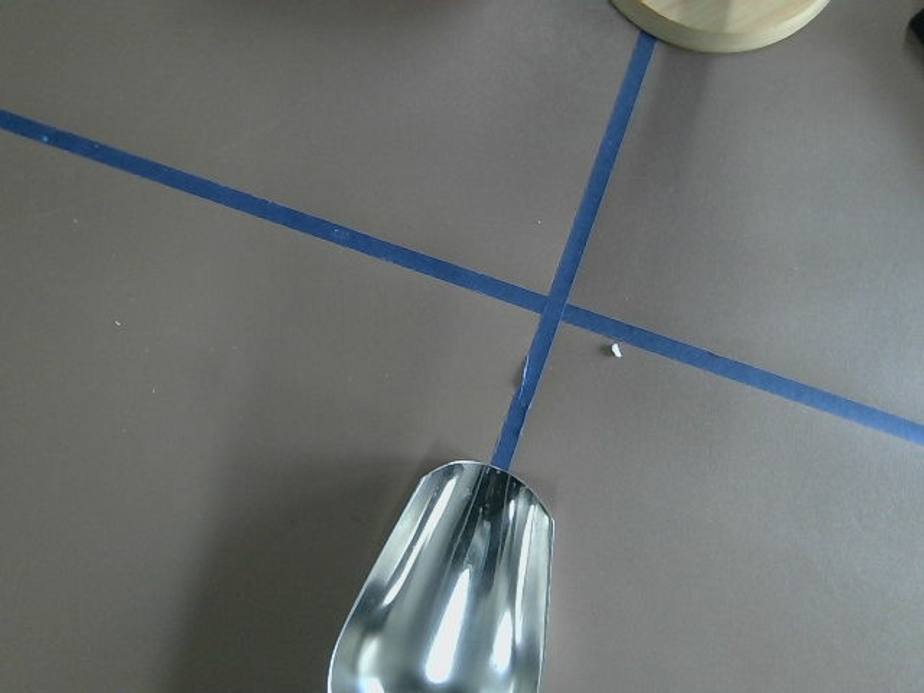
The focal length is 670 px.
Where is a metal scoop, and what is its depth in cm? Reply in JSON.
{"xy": [448, 617], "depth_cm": 31.9}
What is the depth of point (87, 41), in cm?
35.9
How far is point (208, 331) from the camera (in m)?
0.352
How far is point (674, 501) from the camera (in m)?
0.350
